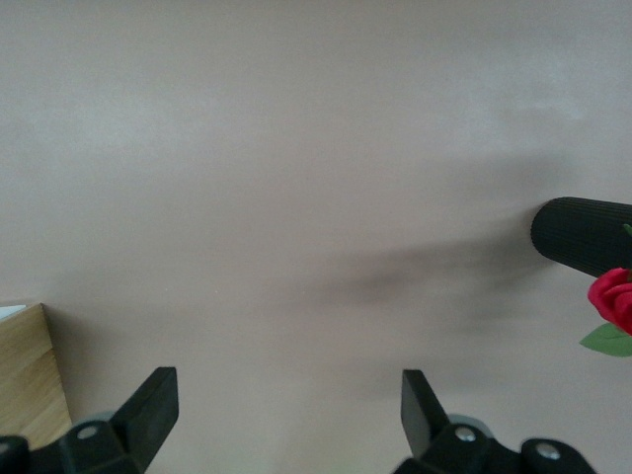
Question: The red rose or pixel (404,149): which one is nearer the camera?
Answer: the red rose

